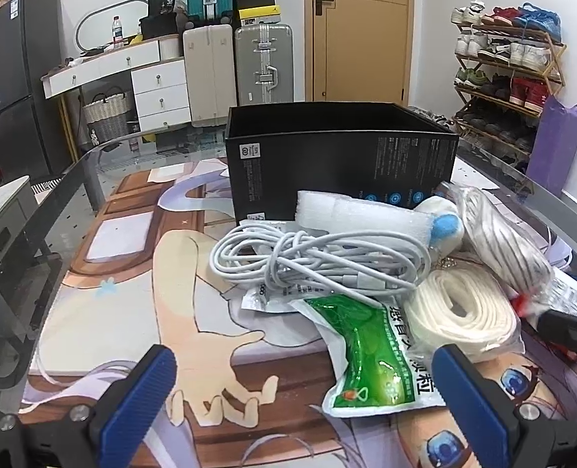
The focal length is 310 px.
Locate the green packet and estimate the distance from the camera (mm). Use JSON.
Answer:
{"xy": [367, 355], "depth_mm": 119}

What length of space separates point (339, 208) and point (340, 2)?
8.284 ft

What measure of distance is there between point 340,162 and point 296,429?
0.168 metres

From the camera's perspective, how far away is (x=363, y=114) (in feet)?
0.993

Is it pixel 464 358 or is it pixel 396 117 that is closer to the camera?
pixel 464 358

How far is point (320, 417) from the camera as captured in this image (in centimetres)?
11.3

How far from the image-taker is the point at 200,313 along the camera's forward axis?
0.165 m

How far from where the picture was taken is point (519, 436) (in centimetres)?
4.8

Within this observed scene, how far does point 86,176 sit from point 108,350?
0.453 m

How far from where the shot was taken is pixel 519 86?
3.540 ft

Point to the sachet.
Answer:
(573, 298)

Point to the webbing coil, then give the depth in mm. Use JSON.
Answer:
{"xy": [461, 310], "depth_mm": 132}

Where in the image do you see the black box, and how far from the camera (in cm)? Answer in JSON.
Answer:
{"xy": [337, 152], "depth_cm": 20.2}

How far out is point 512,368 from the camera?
0.119 metres

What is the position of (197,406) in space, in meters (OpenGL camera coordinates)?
(-0.043, -0.077, -0.118)

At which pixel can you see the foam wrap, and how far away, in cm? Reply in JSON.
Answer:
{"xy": [347, 211], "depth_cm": 17.4}

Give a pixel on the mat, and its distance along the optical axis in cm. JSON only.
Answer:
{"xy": [119, 236], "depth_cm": 23.6}

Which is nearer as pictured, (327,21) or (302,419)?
(302,419)

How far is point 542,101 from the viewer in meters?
0.976

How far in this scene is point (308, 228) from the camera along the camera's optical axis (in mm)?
189

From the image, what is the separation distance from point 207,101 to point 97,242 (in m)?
1.770

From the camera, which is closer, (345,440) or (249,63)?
(345,440)

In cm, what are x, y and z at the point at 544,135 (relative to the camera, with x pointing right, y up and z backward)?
(116.2, 49.1, -98.1)
